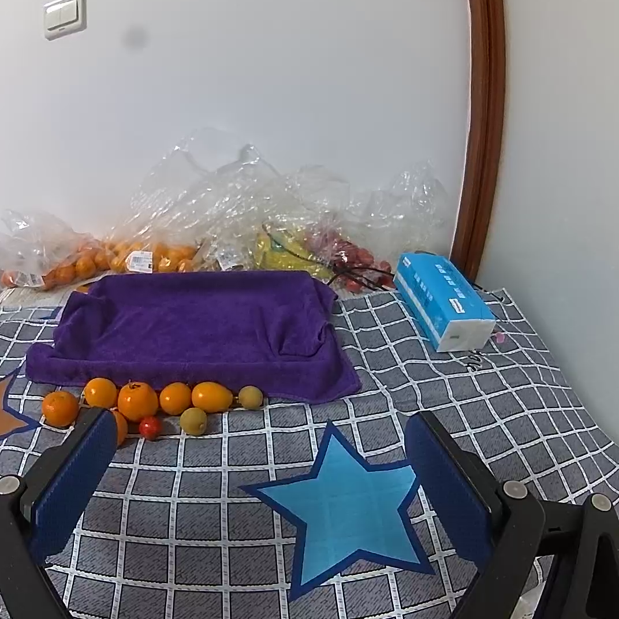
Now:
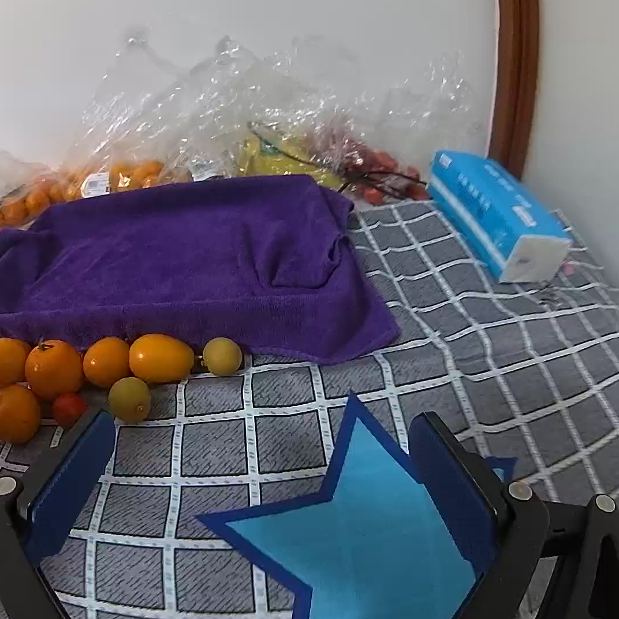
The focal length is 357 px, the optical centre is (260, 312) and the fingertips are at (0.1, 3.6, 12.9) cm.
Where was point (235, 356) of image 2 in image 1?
[259, 398]
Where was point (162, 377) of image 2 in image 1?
[213, 409]
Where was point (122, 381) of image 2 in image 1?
[188, 410]
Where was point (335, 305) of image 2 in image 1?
[321, 368]
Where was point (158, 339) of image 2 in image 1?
[211, 385]
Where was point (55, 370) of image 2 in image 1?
[141, 402]
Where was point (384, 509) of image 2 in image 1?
[347, 484]
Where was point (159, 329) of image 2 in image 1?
[210, 379]
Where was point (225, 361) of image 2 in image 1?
[253, 400]
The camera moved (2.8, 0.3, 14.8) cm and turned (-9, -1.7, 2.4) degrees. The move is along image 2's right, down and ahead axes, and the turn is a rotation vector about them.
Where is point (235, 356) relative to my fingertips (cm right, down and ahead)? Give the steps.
In image 1: (259, 398)
Lens distortion: small
Without the rotation = (259, 398) rotated by (9, 1.7, -2.4) degrees = (272, 340)
Shift in x = 272 - 235 = 37 px
Pixels from centre = 272 - 260 = 12 px
Depth = (focal length · move right - pixels from centre · move ahead) / shift = (357 · 2.8 - 12 · 14.8) / 37 = (999.6 - 177.6) / 37 = 822 / 37 = 22.2 cm
Right of the camera = (x - centre x) · depth / focal length = (235 - 260) · 22.2 / 357 = -1.6 cm
Down from the camera = (y - centre y) · depth / focal length = (356 - 312) · 22.2 / 357 = 2.7 cm
Offset = (right, down, depth) - fingertips = (-1.6, 2.7, 22.2) - (0.1, 3.6, 12.9) = (-1.7, -0.9, 9.3) cm
Between the fingers? no
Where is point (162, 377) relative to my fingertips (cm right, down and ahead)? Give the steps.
In image 1: (213, 409)
Lens distortion: small
Without the rotation = (213, 409) rotated by (9, 1.7, -2.4) degrees = (228, 352)
Shift in x = 228 - 162 = 66 px
Pixels from centre = 228 - 260 = -32 px
Depth = (focal length · move right - pixels from centre · move ahead) / shift = (357 · 2.8 - (-32) · 14.8) / 66 = (999.6 - (-473.6)) / 66 = 1473.2 / 66 = 22.3 cm
Right of the camera ≈ -6.4 cm
Down from the camera ≈ 4.2 cm
Offset = (right, down, depth) - fingertips = (-6.4, 4.2, 22.3) - (0.1, 3.6, 12.9) = (-6.5, 0.6, 9.4) cm
Between the fingers? no
